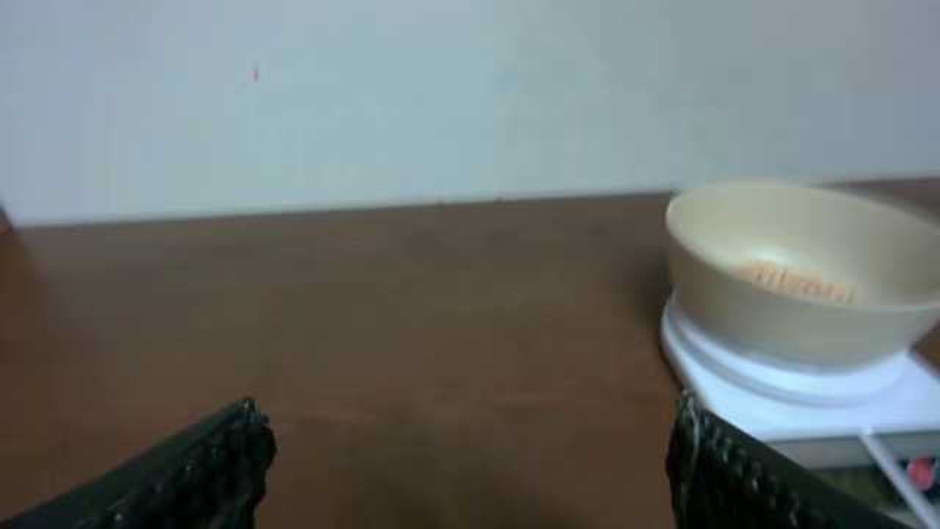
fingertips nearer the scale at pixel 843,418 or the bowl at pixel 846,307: bowl
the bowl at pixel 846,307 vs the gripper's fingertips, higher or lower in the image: higher
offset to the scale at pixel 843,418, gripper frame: right 214 mm, down 127 mm, forward 136 mm
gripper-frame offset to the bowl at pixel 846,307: right 187 mm, down 51 mm, forward 133 mm
